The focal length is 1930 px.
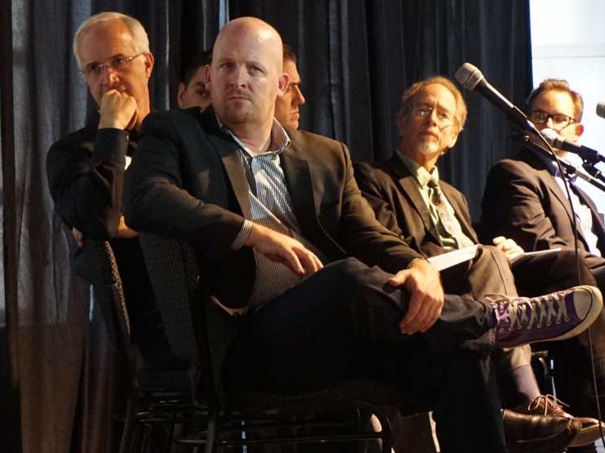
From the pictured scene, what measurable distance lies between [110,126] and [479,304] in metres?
1.52

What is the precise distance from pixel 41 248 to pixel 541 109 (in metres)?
2.16

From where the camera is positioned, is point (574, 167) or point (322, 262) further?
point (574, 167)

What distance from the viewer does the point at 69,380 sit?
643cm

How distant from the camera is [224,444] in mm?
3431

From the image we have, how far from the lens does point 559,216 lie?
6.84 metres

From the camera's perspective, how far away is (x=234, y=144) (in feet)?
13.2

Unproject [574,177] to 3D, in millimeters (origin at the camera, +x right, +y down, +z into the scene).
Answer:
(763, -139, 5410)

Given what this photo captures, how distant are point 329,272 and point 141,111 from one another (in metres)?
2.02

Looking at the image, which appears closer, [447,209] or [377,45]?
[447,209]

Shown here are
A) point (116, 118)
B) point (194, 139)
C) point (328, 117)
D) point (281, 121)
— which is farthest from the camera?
point (328, 117)

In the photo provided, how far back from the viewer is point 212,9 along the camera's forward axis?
27.1ft

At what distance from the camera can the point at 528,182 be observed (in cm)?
684

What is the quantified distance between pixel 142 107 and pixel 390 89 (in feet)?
11.8

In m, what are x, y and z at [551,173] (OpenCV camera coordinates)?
(0.93, -0.20, 7.23)

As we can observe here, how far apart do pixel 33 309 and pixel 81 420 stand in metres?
0.55

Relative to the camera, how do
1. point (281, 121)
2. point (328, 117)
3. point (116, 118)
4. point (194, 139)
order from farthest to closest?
point (328, 117), point (281, 121), point (116, 118), point (194, 139)

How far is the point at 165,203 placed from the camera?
3.51 metres

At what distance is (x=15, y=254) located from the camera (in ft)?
19.5

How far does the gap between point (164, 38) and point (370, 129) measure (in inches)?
59.6

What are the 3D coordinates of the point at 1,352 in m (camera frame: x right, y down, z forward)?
(-0.92, 0.39, 5.89)

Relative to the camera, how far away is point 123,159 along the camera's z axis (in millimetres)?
4675
